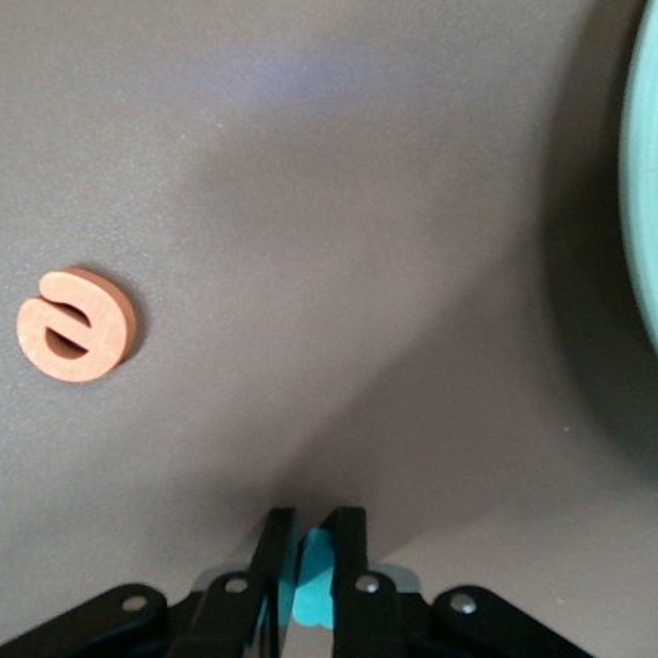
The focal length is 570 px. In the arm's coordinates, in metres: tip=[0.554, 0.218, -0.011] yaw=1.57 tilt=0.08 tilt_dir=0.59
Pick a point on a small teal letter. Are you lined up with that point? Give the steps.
Small teal letter: pixel (314, 577)
Where the gripper would land: (322, 543)
Error right in the picture ≈ -0.002 m
Error up in the picture ≈ -0.002 m
Picture right, in the arm's axes = (cos(yaw), sin(yaw)) = (cos(1.57), sin(1.57)) = (0.001, 1.000)
Picture up, in the arm's axes = (-sin(yaw), cos(yaw)) = (-1.000, 0.001)
Move = error right × picture right + error up × picture up = -0.002 × (0.001, 1.000) + (-0.002) × (-1.000, 0.001) = (0.002, -0.002) m
Goal = tip + move = (0.554, 0.218) + (0.002, -0.002) = (0.556, 0.216) m
Distance to move = √(0.002² + (-0.002)²) = 0.003 m
Lined up (within 0.02 m)? 0.003 < 0.02, so yes
